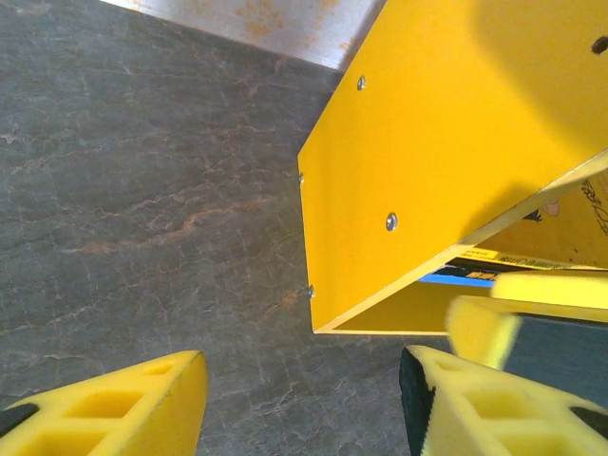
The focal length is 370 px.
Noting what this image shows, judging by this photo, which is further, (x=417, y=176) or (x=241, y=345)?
(x=241, y=345)

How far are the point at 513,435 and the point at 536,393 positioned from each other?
0.55 inches

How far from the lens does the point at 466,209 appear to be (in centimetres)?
18.2

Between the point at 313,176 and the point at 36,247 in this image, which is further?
the point at 313,176

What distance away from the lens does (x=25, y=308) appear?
0.853ft

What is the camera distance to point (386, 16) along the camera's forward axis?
271 mm

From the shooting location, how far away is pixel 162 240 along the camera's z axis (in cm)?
32.1

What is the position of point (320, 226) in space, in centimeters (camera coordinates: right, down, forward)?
(1.9, -0.2, 34.3)

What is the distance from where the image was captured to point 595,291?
0.562 ft

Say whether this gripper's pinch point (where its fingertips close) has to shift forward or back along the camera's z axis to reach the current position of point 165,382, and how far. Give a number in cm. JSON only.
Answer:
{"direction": "back", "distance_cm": 2.0}

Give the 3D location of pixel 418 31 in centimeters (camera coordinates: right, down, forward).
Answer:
(7.5, -12.4, 23.3)

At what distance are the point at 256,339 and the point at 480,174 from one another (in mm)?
216

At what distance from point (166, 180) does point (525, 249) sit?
0.295 meters

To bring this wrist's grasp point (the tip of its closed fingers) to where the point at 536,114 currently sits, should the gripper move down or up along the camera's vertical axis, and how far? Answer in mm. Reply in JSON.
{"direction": "up", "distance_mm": 82}

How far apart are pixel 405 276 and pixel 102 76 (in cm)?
35.7

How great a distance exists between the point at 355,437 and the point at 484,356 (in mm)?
214

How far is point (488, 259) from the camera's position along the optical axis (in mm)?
216

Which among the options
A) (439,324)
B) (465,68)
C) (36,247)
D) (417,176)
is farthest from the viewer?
(439,324)

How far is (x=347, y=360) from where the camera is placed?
1.087ft

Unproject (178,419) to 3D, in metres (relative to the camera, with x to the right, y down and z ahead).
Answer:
(-0.025, 0.040, 0.077)

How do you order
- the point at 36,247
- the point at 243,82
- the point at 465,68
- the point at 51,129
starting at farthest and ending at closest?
the point at 243,82 → the point at 51,129 → the point at 36,247 → the point at 465,68

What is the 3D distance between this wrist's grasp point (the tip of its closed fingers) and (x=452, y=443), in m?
0.040

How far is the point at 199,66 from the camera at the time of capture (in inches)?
17.21

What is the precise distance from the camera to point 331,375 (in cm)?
31.9

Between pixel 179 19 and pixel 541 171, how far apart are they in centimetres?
45.5

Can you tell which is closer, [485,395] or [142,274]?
[485,395]

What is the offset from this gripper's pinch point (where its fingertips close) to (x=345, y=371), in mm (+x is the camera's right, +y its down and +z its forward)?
(39, 90, 232)
